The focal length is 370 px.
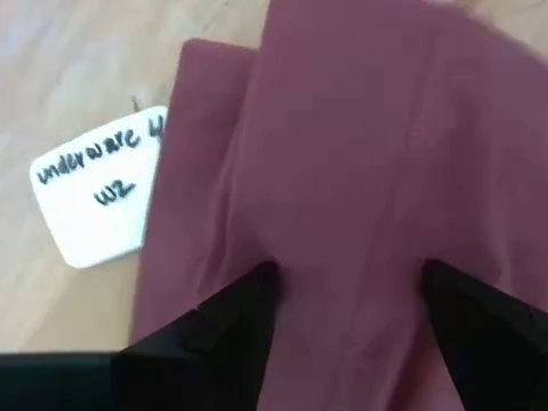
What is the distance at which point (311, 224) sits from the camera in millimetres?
101

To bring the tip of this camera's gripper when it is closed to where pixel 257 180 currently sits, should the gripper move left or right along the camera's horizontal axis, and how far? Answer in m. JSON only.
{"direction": "left", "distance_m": 0.026}

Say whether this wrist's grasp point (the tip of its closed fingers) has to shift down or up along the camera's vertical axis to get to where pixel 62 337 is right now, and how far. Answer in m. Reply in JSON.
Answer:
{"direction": "down", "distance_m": 0.020}

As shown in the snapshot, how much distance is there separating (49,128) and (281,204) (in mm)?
73

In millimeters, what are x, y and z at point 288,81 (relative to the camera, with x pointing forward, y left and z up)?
(102, -4, 34)

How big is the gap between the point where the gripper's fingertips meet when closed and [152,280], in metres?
0.057

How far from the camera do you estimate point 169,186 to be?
0.108 meters

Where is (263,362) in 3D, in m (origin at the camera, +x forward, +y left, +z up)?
(0.090, 0.002, -0.038)

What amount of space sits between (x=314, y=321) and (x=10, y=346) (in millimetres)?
94

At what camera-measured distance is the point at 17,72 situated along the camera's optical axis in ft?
0.382

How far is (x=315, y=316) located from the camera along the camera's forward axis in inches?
4.01

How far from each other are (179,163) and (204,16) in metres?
0.044

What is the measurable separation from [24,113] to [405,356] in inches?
5.17

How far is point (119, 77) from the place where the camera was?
4.49 inches

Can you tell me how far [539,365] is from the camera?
0.178 feet

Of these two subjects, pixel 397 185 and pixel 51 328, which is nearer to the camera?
pixel 397 185

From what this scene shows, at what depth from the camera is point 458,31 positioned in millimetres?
97

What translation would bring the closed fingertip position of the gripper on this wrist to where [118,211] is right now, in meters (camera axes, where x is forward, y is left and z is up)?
(0.006, 0.067, 0.018)

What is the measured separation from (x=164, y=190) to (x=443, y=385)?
0.095 meters

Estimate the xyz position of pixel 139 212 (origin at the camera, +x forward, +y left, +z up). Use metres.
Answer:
(0.113, 0.039, -0.002)

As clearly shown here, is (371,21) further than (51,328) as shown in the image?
No

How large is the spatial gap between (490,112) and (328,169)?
1.88 inches

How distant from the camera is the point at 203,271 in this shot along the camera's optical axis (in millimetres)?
106

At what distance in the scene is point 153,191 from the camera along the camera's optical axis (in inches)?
4.33
